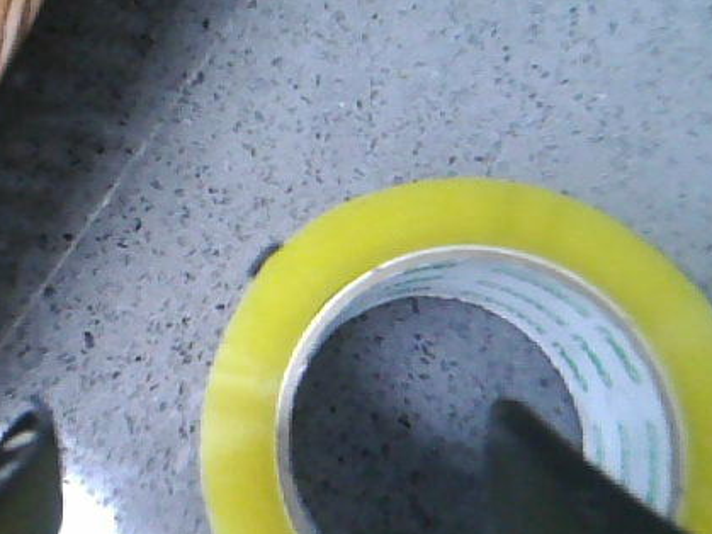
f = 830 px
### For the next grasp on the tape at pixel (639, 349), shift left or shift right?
right

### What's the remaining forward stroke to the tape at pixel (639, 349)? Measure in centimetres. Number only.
6.0

